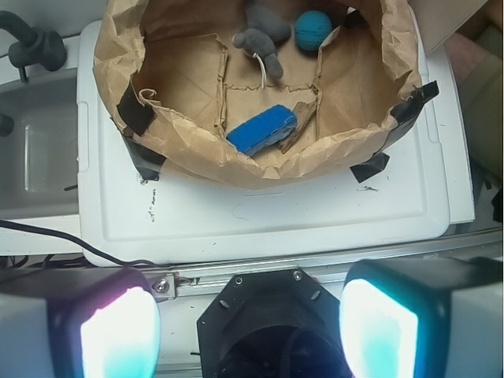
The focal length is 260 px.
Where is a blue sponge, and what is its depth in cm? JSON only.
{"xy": [268, 127], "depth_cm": 25.6}
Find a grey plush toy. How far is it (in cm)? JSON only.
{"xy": [268, 29], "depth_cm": 26.8}
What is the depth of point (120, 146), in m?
0.290
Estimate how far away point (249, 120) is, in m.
0.264
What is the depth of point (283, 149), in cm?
28.1
